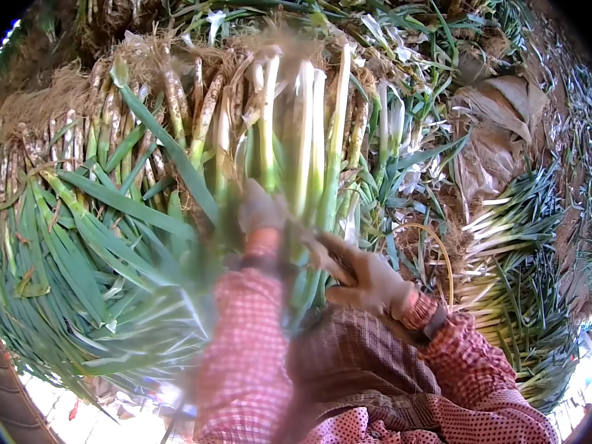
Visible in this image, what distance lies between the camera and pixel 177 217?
1.457 ft

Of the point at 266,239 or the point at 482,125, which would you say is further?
the point at 482,125

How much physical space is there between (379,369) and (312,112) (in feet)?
1.734

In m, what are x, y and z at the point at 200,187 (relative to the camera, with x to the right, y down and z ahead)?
(-0.195, -0.073, 0.437)

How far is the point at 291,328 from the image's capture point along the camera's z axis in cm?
48.9

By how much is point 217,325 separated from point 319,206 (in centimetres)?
28.8

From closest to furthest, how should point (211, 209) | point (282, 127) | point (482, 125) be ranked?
point (211, 209) → point (282, 127) → point (482, 125)

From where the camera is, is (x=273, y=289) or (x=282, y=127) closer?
(x=273, y=289)

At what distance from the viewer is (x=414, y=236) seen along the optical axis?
0.880 m

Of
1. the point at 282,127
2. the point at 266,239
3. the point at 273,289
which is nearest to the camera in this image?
the point at 273,289

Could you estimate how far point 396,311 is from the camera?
26.1 centimetres

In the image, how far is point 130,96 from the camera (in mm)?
335

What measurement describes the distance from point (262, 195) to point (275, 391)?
31.6 cm

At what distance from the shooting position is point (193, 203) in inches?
16.94

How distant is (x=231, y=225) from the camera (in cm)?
49.3

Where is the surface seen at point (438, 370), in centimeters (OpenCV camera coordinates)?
(21.5, 21.6, 23.5)

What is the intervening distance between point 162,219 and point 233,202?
165 millimetres

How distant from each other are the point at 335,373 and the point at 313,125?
499mm

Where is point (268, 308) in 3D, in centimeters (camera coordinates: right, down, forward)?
(-3.7, 11.6, 29.0)

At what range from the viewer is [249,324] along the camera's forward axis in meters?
0.263

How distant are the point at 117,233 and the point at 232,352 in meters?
0.384

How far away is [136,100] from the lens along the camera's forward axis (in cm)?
34.3
